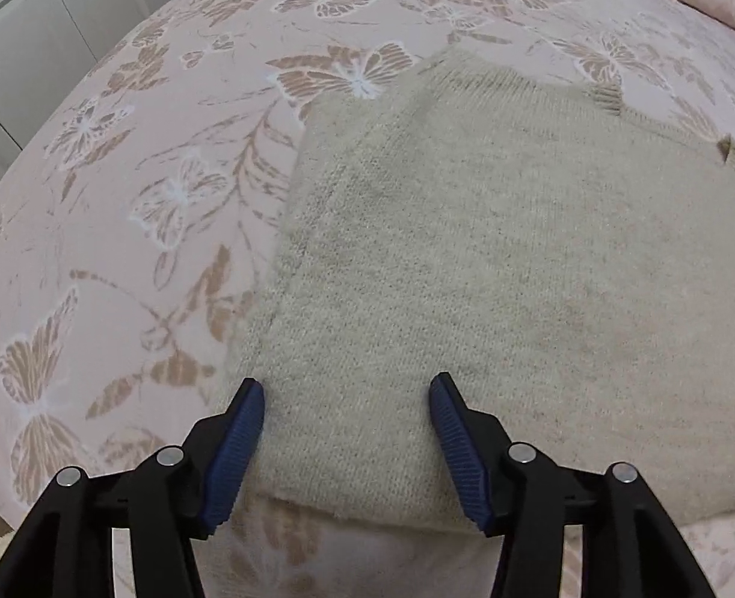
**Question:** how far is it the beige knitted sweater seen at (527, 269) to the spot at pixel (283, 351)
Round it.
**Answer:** 10 cm

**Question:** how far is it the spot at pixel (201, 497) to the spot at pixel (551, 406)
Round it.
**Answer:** 11 cm

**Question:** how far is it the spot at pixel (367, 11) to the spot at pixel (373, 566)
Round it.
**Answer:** 44 cm

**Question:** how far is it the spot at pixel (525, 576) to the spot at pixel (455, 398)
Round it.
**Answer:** 6 cm

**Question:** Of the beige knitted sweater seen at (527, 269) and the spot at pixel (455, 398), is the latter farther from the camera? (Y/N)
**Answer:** N

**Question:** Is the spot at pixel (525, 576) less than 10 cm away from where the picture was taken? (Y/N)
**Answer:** Y

